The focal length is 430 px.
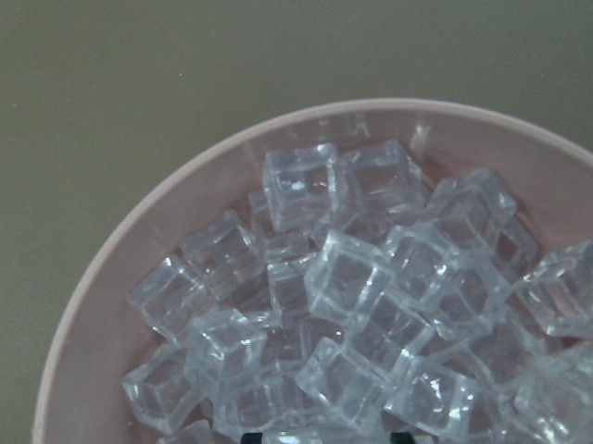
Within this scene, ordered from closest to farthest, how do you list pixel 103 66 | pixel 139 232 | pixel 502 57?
pixel 139 232, pixel 502 57, pixel 103 66

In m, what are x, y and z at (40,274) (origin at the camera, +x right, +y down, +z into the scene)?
(-0.138, 0.027, 0.232)

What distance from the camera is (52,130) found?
24.1 cm

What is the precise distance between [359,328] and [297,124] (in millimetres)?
71

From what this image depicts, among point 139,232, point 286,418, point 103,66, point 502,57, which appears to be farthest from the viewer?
point 103,66

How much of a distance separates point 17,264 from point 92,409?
13.5 cm

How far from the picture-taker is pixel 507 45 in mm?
217

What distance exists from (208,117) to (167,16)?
66 mm

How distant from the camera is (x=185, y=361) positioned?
0.496 ft

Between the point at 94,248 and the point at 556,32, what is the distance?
0.860 ft

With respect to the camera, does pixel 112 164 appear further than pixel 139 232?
Yes

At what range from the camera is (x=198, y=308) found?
153 millimetres

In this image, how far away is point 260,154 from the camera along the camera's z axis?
0.135 meters

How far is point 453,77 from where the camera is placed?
0.716ft

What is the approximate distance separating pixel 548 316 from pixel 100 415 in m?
0.151

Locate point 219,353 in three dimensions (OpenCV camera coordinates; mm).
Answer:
(-27, 45, 149)

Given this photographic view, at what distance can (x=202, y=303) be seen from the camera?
0.153 m

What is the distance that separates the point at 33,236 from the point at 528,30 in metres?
0.281

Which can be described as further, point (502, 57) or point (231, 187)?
point (502, 57)

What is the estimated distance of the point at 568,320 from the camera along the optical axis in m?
0.138

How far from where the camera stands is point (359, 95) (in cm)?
22.3

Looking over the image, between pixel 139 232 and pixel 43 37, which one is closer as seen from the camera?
pixel 139 232

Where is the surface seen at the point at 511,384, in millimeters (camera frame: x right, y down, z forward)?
(71, 53, 142)
